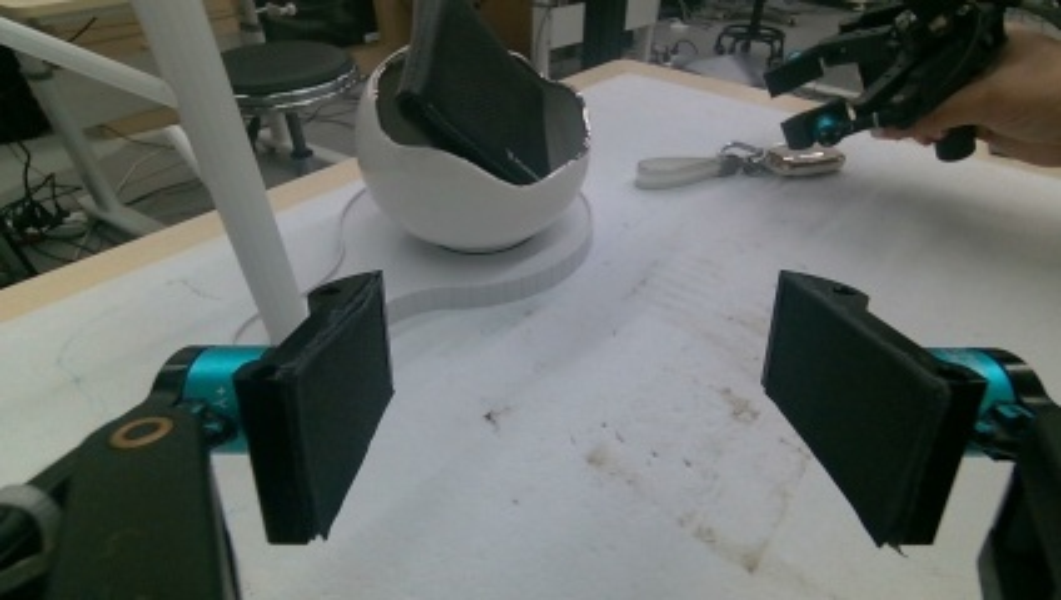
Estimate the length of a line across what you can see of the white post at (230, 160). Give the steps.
Physical size ≈ 1.9 cm
Endpoints: (203, 172), (251, 153)
Size in the image = √((251 − 203)² + (172 − 153)²) = 52 px
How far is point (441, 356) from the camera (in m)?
0.281
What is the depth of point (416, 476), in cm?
22.6
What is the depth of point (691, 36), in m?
3.033
